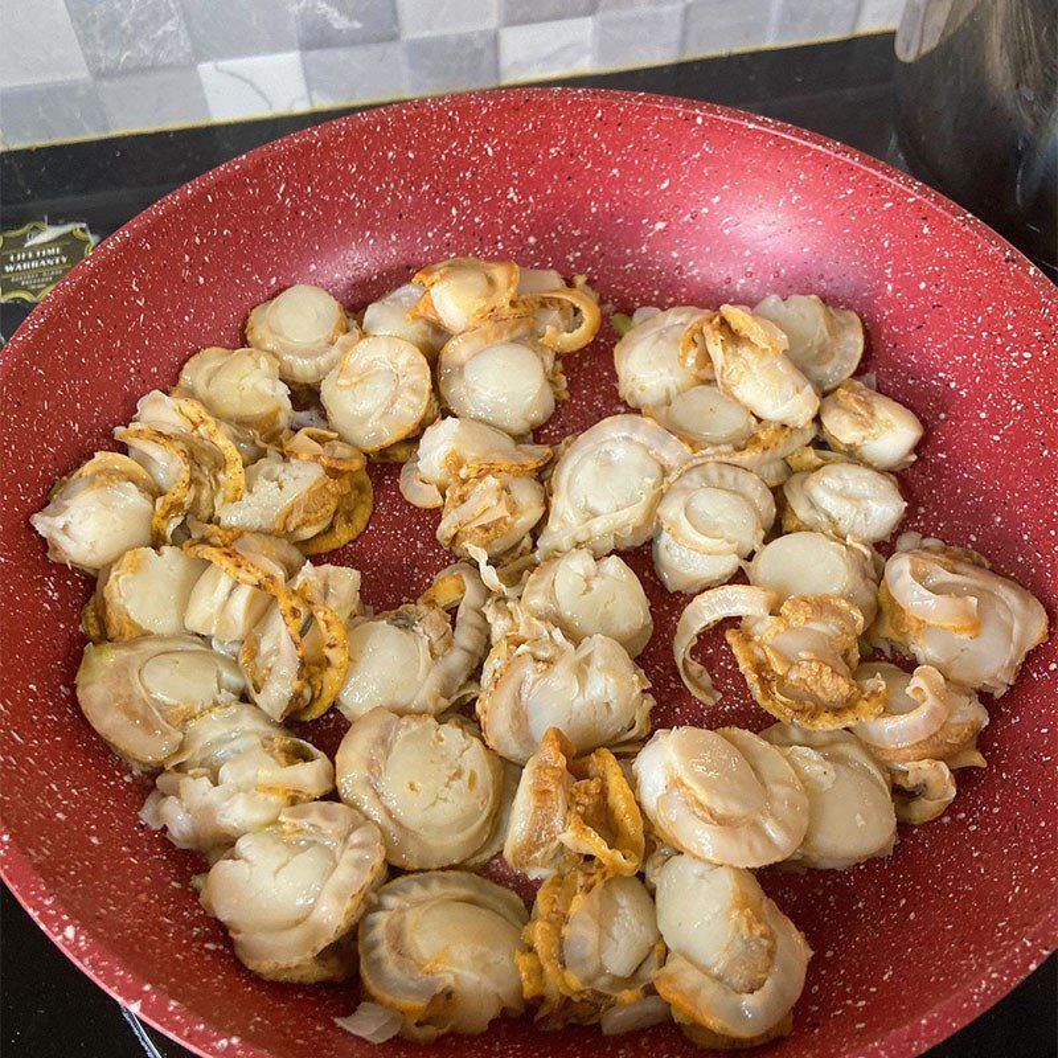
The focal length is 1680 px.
> distance from camera to the spot at pixel <450, 836>?
54.3 cm
> the depth at the spot at pixel <501, 171>?
64.9 cm
> The spot at pixel <561, 681> or the white wall tile near <254, 86>, which one's closer?
The spot at pixel <561, 681>
> Is the gray wall tile near <154, 98> more than 150 cm from where the picture was taken? Answer yes or no.
No
